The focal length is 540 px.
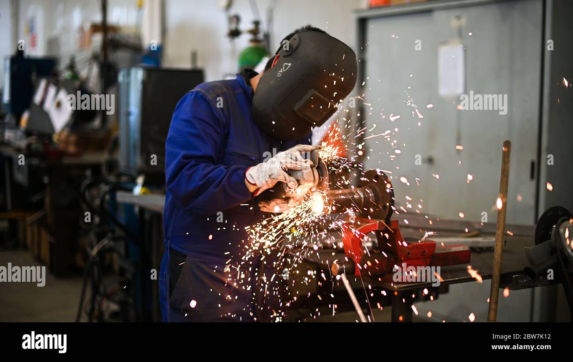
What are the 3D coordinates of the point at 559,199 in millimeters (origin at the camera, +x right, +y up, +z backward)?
(1569, -109, -3117)

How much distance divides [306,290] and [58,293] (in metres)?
3.02

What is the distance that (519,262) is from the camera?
79.3 inches

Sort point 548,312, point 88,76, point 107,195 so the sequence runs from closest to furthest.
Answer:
point 548,312
point 107,195
point 88,76

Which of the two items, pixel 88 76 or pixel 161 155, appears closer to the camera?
pixel 161 155

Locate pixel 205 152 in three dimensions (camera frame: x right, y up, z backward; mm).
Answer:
(-252, 88, -1687)

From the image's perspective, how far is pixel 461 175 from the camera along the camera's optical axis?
3.48 m

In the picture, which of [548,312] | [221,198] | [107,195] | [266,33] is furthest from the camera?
[266,33]

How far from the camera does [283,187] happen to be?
1.58 m

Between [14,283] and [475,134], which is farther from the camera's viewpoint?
[14,283]

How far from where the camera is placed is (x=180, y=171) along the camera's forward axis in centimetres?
168

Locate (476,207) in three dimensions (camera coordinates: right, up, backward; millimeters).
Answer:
(1200, -170, -3426)

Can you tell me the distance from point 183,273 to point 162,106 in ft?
6.13

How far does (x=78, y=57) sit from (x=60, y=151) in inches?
180

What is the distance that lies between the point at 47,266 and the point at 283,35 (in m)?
2.96

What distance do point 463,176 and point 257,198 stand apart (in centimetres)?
212

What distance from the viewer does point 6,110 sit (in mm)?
7121

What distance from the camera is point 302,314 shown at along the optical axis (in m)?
2.25

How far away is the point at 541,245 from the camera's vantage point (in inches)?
73.5

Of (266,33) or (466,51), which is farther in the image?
(266,33)

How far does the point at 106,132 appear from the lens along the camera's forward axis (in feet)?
19.2

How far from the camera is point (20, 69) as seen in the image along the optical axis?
20.5 feet

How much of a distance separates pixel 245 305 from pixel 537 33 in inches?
93.5
